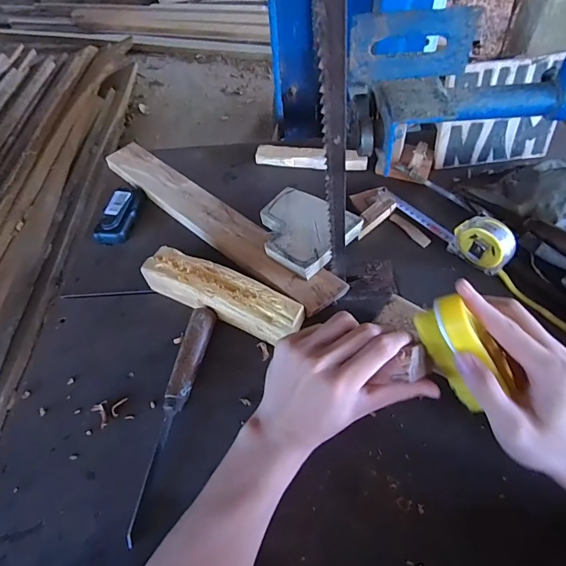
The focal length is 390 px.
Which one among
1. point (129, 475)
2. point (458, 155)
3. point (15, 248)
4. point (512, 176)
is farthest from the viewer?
point (15, 248)

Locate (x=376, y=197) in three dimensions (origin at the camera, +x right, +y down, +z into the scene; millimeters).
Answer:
(140, -127, 584)

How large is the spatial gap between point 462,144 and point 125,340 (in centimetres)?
56.3

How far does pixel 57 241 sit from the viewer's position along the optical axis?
1414mm

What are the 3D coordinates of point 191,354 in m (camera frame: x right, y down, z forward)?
(-0.102, 0.080, 0.436)

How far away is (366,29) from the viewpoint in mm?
303

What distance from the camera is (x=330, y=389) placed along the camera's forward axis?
28.1 centimetres

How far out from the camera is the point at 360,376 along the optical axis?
0.938ft

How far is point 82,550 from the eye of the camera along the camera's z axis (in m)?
0.358

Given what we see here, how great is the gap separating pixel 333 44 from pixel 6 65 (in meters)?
1.749

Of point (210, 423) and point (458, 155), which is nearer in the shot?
point (210, 423)

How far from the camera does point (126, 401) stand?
0.433 meters

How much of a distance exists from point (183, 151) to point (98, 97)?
1502 millimetres

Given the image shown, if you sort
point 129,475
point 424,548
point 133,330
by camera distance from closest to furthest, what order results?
point 424,548 < point 129,475 < point 133,330

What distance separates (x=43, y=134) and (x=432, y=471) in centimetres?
179.6

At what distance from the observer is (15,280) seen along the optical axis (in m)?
1.239

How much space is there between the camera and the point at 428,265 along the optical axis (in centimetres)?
52.4

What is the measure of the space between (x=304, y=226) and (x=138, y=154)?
341 millimetres

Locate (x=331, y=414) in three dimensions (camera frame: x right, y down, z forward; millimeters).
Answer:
(36, 97, 288)

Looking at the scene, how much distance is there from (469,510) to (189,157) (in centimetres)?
62.1

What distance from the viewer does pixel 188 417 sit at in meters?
0.411

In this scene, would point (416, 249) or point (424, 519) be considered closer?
point (424, 519)

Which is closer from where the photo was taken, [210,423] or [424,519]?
[424,519]
